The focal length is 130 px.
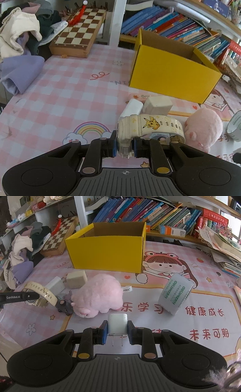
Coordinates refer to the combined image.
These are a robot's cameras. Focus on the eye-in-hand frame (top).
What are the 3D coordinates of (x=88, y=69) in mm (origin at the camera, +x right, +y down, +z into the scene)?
(-94, -85, 362)

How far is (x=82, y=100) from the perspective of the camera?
0.878 ft

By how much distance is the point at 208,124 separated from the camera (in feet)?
0.594

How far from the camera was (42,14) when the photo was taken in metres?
0.346

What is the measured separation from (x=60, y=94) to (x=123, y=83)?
165mm

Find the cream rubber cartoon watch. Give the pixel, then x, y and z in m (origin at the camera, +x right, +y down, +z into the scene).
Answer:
(148,128), at (0.026, 0.028, 0.113)

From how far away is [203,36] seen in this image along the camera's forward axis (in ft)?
1.703

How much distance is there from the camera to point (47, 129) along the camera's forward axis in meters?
0.200

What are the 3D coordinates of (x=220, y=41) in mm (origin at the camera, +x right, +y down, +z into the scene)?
(574, -338, 508)

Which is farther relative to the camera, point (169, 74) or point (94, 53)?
point (94, 53)

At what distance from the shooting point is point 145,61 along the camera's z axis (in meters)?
0.275

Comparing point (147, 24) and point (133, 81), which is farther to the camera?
point (147, 24)

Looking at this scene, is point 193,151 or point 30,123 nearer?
point 193,151

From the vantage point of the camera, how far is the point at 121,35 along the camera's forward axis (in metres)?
0.552

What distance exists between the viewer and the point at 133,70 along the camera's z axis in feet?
0.977

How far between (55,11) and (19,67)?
1.204ft

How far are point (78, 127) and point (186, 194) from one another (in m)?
0.211

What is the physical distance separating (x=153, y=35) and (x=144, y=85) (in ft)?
0.746
